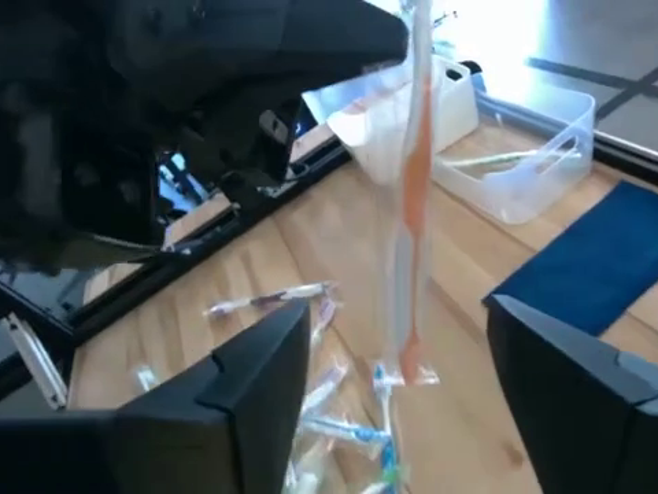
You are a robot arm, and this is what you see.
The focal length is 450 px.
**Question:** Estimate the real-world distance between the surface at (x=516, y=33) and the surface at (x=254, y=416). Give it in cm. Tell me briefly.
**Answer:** The distance is about 303.6 cm.

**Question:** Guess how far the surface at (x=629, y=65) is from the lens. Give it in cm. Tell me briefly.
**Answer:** That's 186.4 cm.

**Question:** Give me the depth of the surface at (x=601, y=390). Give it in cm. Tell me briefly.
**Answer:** The surface at (x=601, y=390) sits about 6.3 cm away.

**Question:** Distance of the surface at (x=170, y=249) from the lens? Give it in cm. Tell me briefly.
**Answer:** Its depth is about 71.5 cm.

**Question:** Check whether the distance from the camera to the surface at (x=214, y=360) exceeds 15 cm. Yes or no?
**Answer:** No

